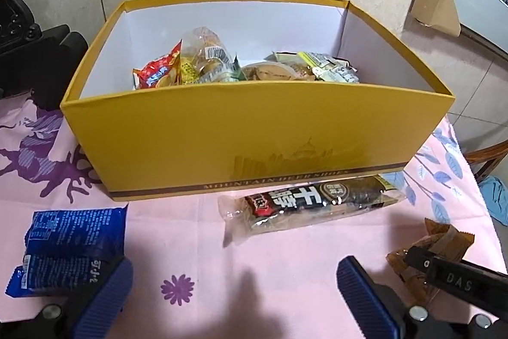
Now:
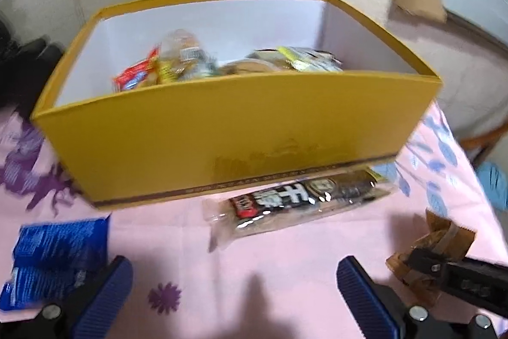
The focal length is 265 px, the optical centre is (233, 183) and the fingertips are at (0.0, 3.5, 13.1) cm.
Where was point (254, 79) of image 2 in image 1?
[274, 85]
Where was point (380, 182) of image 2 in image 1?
[389, 189]
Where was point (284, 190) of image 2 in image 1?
[299, 192]
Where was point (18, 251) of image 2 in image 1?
[31, 237]
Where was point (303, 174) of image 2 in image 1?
[317, 177]
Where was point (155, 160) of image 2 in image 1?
[178, 156]
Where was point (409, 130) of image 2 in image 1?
[420, 142]
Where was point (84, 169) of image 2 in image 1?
[104, 160]
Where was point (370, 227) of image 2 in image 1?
[377, 232]
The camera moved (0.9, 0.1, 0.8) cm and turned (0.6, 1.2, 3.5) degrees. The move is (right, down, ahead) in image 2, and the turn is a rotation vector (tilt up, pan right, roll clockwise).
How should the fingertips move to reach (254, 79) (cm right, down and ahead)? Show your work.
In image 1: (274, 85)
Lens distortion: too large to triangulate
Depth ≈ 14.3 cm
Right of the camera ≈ 1.2 cm
Down from the camera ≈ -6.0 cm
Offset = (right, down, depth) − fingertips = (1.2, -6.0, 14.3) − (0.0, 3.5, 13.1) = (1.2, -9.5, 1.2) cm
Between the fingers? no
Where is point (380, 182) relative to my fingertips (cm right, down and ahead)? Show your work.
In image 1: (389, 189)
Lens distortion: too large to triangulate
Depth ≈ 20.9 cm
Right of the camera ≈ 13.1 cm
Down from the camera ≈ -0.1 cm
Offset = (right, down, depth) − fingertips = (13.1, -0.1, 20.9) − (0.0, 3.5, 13.1) = (13.1, -3.6, 7.8) cm
Between the fingers? no
